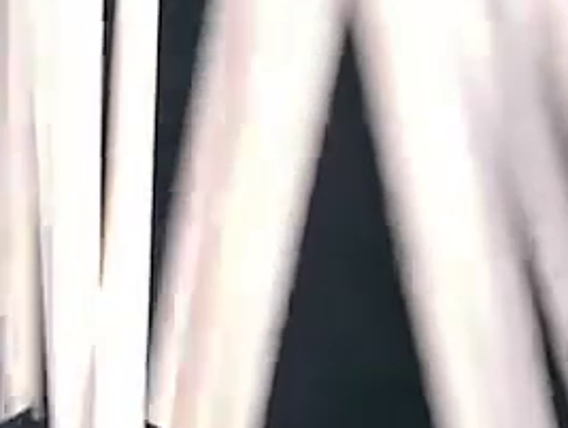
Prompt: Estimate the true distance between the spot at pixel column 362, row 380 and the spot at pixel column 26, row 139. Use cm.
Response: 8.3 centimeters

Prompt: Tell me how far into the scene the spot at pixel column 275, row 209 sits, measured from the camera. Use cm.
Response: 19.1 centimeters

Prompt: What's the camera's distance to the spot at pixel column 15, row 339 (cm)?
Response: 17.7 centimeters

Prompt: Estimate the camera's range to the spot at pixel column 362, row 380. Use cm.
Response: 20.0 centimeters

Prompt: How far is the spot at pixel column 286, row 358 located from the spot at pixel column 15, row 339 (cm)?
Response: 5.4 centimeters

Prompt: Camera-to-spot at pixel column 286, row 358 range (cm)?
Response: 19.4 centimeters

